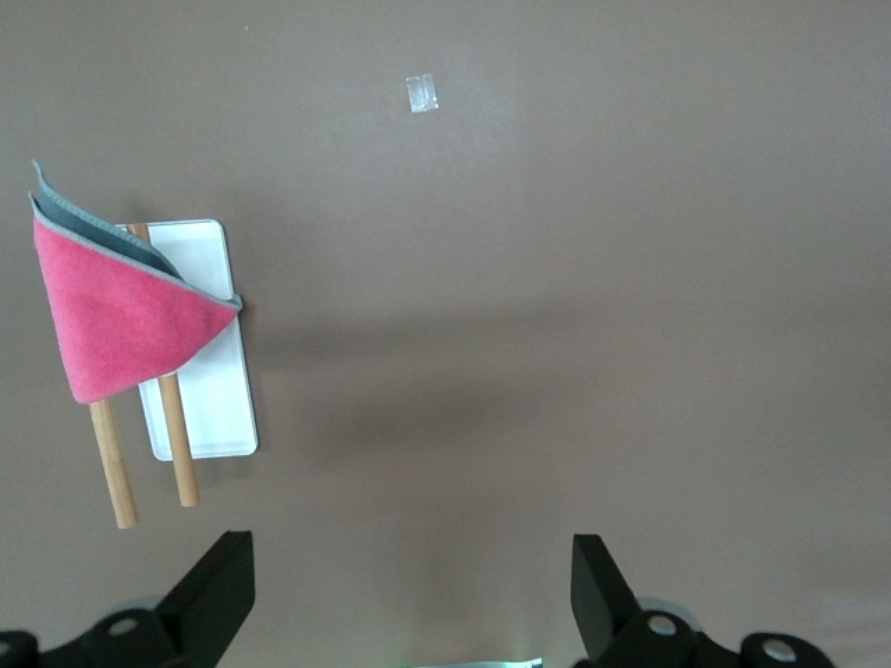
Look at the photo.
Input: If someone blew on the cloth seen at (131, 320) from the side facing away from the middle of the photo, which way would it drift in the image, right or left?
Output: Right.
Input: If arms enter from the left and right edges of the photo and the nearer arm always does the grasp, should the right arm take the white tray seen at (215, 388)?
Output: No.
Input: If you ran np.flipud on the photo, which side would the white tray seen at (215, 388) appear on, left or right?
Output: Left.
